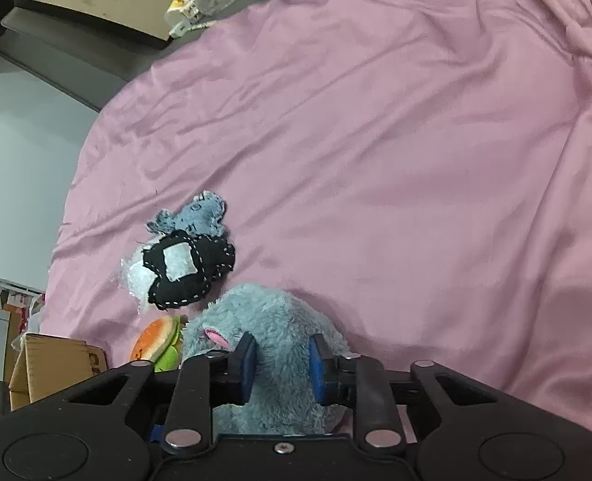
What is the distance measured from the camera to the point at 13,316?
1.746 meters

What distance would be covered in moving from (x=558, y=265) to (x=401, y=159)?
109mm

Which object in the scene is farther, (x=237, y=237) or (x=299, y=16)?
(x=299, y=16)

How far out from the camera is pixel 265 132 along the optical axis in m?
0.259

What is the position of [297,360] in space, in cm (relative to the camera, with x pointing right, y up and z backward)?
(0.1, -4.6, -12.6)

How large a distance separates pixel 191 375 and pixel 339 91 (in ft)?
0.721

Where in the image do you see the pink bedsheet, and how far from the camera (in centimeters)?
(411, 162), 19.1 centimeters

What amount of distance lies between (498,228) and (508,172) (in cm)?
3.4

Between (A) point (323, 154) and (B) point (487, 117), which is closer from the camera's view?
(B) point (487, 117)

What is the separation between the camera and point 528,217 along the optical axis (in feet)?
0.471

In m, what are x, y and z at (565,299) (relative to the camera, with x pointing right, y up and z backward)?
(0.127, -0.025, -0.121)

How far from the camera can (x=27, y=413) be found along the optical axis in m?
0.047

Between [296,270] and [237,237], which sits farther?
[237,237]

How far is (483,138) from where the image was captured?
0.565 feet

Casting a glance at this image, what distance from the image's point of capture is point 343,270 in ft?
0.628

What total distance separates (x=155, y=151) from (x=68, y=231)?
25.0cm

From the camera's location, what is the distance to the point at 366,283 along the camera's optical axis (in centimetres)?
18.3

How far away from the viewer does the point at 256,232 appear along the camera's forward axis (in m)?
0.235
